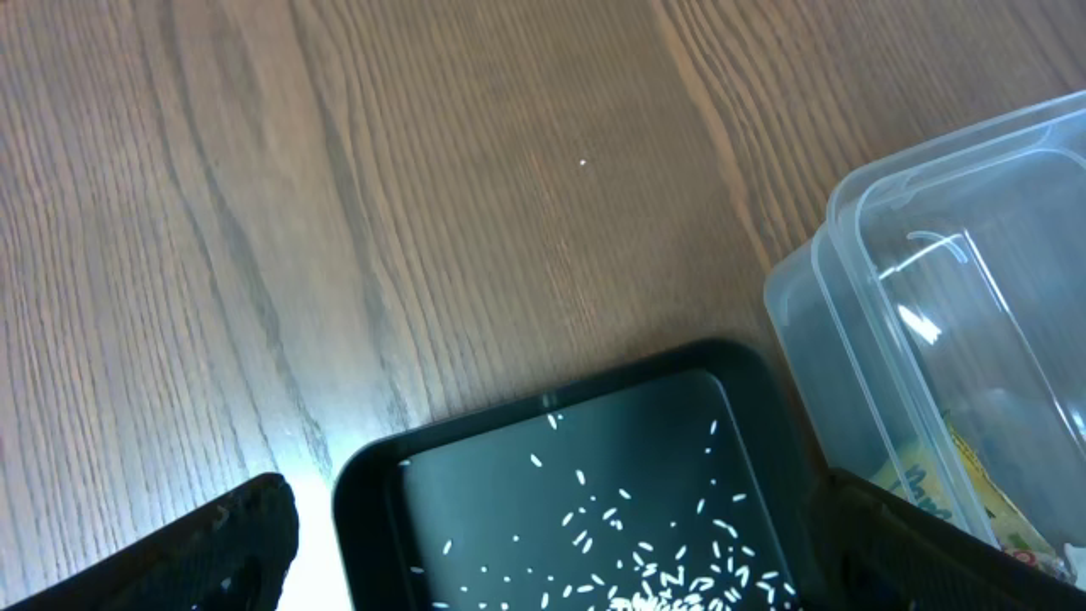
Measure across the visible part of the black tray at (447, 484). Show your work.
Real size ≈ 20.5 cm
Edges: (339, 478), (813, 474)
Apparent size = √((813 − 339)² + (478 − 474)²) = 474 px
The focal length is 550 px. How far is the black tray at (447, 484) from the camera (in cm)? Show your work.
Distance from the camera = focal length × real size / apparent size = 550 × 20.5 / 474 = 23.8 cm
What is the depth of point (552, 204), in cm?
28.4
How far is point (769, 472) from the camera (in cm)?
25.3
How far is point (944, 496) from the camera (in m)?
0.170
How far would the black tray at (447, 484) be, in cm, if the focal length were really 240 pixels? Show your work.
Distance from the camera = focal length × real size / apparent size = 240 × 20.5 / 474 = 10.4 cm
